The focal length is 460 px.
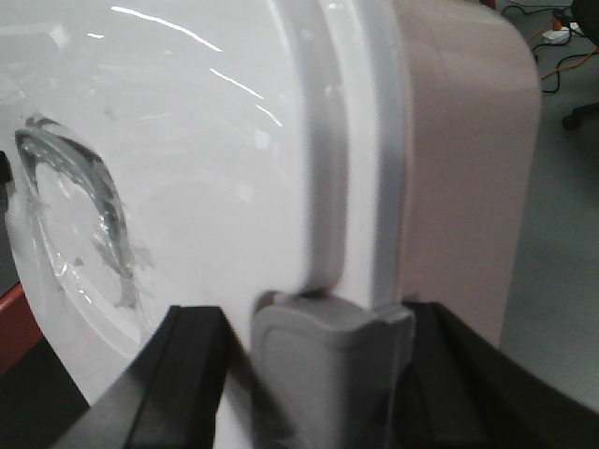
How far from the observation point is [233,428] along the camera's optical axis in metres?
0.129

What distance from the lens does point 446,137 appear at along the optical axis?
102 millimetres

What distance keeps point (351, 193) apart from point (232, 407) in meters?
0.066

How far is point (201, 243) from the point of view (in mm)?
123

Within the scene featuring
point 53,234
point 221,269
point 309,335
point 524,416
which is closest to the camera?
point 524,416

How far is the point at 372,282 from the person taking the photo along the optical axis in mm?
99

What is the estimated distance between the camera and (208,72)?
10.9 centimetres

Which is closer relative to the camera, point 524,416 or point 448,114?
point 524,416

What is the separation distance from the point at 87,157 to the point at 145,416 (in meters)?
0.128

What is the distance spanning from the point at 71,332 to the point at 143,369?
11.30 inches

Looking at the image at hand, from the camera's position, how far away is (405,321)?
0.095m

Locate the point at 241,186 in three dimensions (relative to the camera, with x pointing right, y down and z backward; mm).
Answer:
(-14, -6, -109)

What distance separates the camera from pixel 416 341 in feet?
0.314

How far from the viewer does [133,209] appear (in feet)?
0.515

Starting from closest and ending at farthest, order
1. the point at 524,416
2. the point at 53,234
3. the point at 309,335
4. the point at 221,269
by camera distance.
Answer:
the point at 524,416
the point at 309,335
the point at 221,269
the point at 53,234

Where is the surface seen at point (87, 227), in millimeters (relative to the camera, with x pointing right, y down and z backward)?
(-89, 8, -197)

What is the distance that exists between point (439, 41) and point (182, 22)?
6.0 centimetres

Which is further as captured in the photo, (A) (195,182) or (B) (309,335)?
(A) (195,182)

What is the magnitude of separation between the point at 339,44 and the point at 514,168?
7.4 cm

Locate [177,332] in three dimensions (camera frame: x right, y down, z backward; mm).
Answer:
(-26, 26, -98)

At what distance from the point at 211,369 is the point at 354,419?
0.030 metres

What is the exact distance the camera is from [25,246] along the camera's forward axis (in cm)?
35.2

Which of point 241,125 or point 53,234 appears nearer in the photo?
point 241,125
